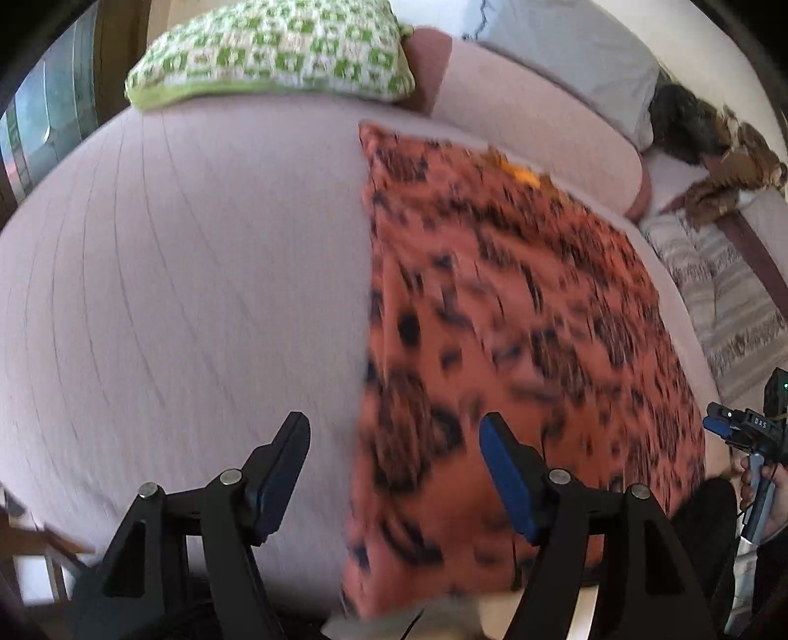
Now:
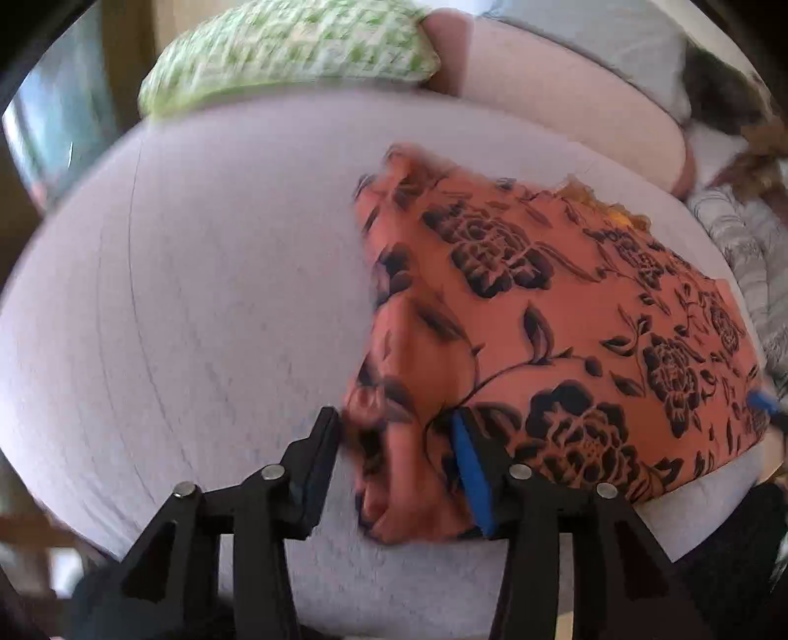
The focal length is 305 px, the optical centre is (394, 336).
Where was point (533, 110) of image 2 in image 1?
[498, 133]
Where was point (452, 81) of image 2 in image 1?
[425, 102]
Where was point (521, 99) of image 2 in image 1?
[487, 123]
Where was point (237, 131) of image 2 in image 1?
[226, 130]
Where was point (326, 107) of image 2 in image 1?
[312, 117]
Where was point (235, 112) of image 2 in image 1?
[222, 112]
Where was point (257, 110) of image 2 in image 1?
[245, 113]
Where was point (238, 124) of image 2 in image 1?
[226, 123]
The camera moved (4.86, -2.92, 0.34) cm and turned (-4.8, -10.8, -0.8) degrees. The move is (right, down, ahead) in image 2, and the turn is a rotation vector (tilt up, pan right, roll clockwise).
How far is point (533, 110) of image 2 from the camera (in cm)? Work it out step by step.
In image 1: (498, 133)
Lens distortion: too large to triangulate
Estimated depth ≈ 45.2 cm
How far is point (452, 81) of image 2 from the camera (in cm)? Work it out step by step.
In image 1: (425, 102)
Lens distortion: too large to triangulate
Estimated depth ≈ 43.9 cm
